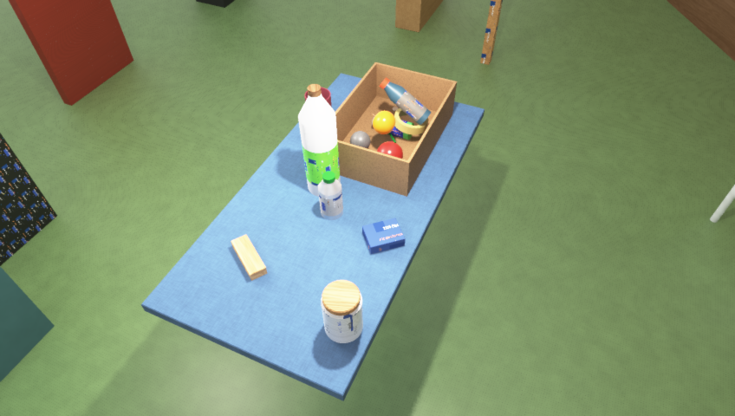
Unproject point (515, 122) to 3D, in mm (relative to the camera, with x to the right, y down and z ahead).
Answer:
(750, -433, 2618)

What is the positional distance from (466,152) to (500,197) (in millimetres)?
313

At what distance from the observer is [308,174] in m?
1.32

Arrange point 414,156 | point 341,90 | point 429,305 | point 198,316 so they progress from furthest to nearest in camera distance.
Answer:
point 429,305 > point 341,90 > point 414,156 > point 198,316

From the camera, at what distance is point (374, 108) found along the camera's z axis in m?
1.61

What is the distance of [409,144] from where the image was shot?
4.900 ft

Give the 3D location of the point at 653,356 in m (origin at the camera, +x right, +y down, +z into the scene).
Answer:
(0.977, 0.507, 1.758)

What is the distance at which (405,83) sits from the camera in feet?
5.16

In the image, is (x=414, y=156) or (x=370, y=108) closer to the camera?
(x=414, y=156)

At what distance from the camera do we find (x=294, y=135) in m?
1.53

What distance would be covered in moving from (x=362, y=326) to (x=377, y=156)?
1.433 ft

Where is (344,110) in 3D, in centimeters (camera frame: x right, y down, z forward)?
(-6.5, -27.4, 144.9)

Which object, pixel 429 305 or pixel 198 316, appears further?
pixel 429 305

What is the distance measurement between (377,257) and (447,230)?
974 millimetres

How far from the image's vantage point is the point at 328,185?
1.23m

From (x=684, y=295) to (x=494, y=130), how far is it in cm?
111.2

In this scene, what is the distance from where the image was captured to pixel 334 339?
3.496ft

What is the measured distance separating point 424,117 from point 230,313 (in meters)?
0.72

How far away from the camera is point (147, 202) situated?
2.27 m

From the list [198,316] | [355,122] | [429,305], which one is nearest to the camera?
[198,316]

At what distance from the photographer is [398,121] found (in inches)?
56.98

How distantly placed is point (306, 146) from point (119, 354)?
3.652 ft
